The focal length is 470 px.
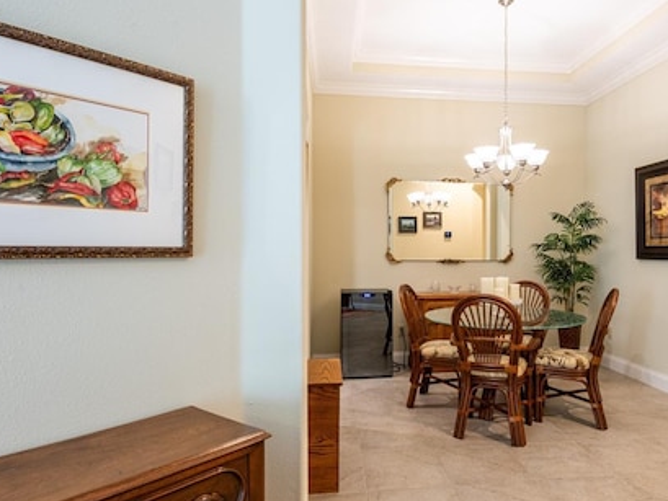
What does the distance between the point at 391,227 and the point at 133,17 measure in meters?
4.06

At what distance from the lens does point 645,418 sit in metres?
3.31

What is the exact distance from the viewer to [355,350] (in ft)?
16.1

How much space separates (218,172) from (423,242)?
3.94 m

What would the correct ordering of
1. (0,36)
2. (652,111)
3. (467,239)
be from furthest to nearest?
(467,239) > (652,111) > (0,36)

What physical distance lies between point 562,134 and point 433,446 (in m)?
4.13

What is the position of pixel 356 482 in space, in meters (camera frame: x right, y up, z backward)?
(0.14, -1.29, -2.61)

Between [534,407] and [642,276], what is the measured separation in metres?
1.97

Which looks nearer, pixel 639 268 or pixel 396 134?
pixel 639 268

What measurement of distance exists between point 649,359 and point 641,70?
2826 mm

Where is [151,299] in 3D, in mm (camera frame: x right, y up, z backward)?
(-579, -160, -1612)

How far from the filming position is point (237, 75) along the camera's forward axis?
69.9 inches

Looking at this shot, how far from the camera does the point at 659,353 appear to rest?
13.1 ft

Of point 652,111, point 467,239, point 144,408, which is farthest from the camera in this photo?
point 467,239

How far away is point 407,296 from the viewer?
3836 millimetres

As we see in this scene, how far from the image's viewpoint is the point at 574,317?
3463 mm

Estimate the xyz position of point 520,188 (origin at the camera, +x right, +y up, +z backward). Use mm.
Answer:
(2235, 737, -5371)

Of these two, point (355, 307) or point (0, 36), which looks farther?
point (355, 307)

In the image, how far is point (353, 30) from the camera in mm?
4061

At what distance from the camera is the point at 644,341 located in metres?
4.22

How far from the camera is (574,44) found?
14.7 ft

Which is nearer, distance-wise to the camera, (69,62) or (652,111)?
(69,62)

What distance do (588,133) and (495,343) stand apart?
363cm
